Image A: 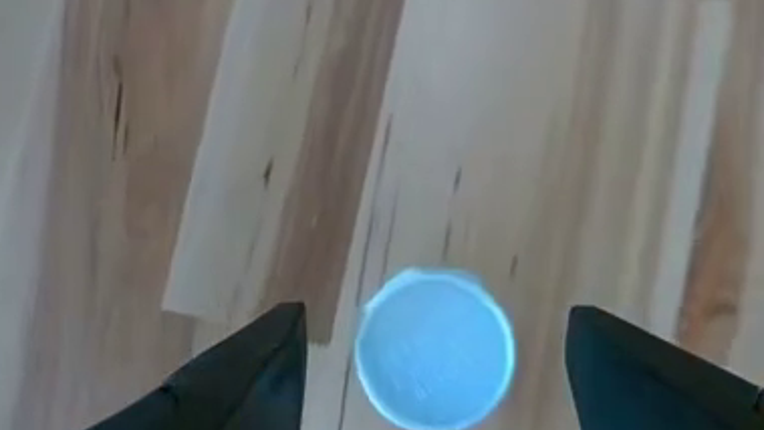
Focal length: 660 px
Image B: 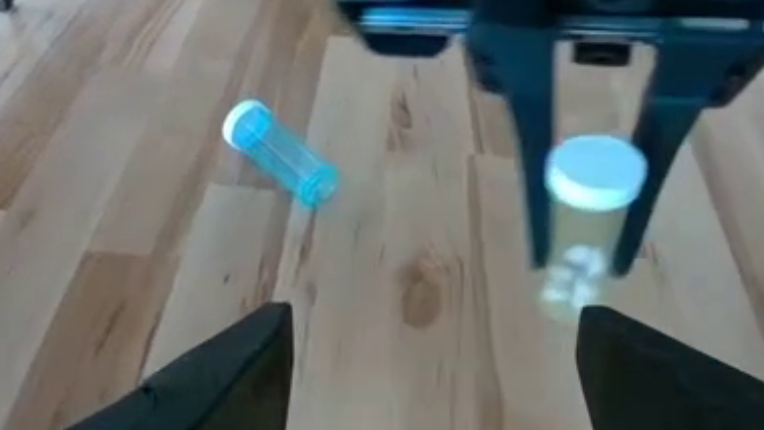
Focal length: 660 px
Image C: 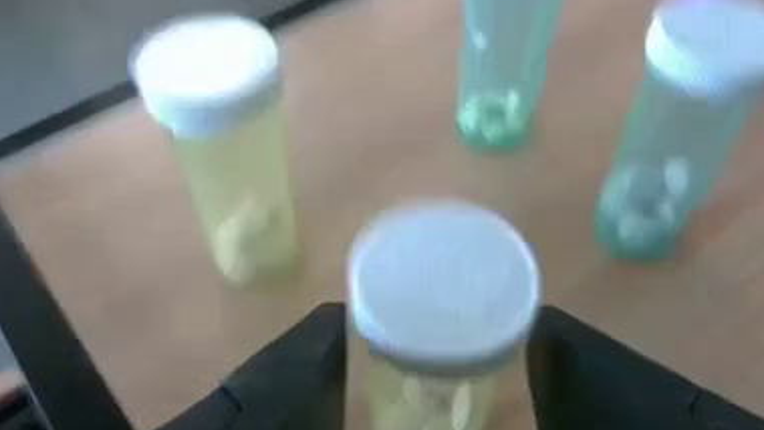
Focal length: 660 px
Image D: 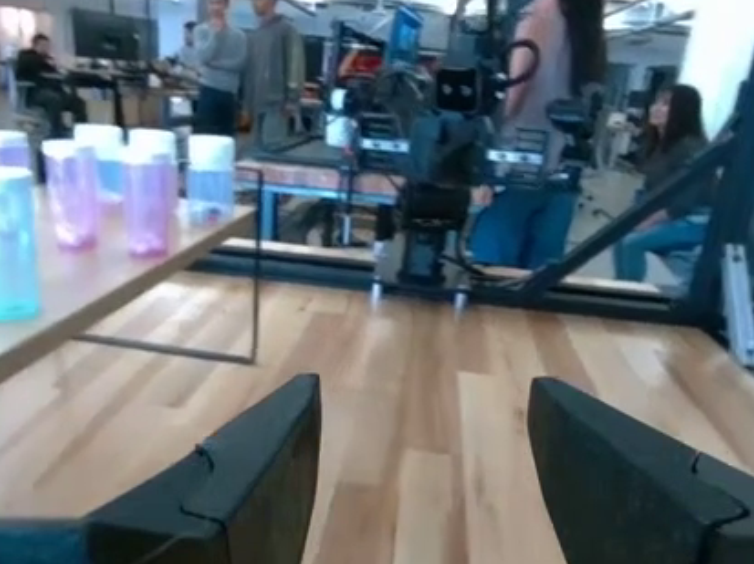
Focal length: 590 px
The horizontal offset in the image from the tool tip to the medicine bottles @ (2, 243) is 16.7 centimeters to the left.
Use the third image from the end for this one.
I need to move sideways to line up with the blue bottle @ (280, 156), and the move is 6.5 centimeters to the left.
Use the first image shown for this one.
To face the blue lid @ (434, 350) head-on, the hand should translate 0.3 centimeters to the left and 0.1 centimeters down.
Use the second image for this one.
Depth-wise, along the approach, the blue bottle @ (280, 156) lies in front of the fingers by 22.1 centimeters.
